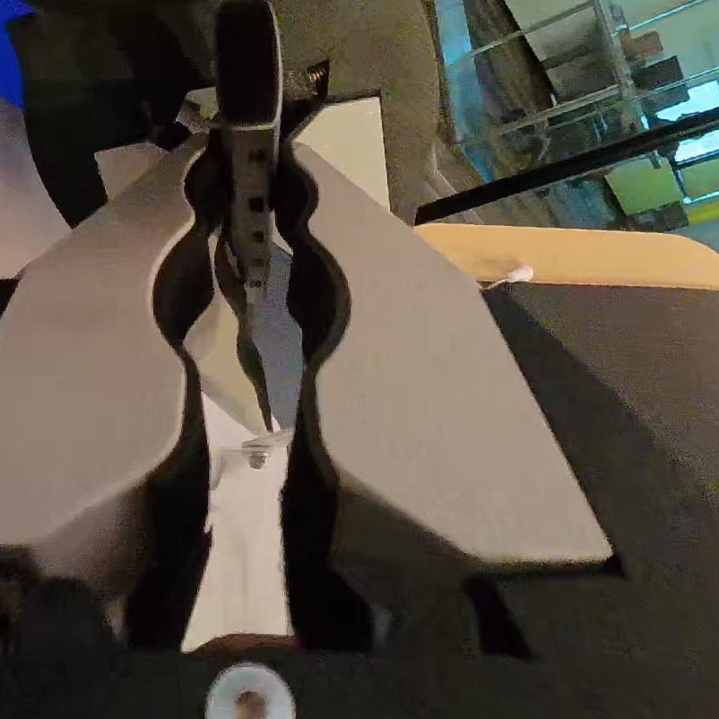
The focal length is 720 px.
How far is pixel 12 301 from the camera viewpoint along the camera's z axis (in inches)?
3.36

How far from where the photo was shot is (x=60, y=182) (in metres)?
0.155

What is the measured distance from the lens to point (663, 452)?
8.2 cm

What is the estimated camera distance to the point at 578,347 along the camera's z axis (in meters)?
0.413

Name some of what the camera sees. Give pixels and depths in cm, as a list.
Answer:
- hub (248, 194): 12.0 cm

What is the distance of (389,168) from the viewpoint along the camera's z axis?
6.54 inches

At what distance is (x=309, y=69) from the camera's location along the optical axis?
0.504 feet

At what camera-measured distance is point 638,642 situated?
0.067 metres
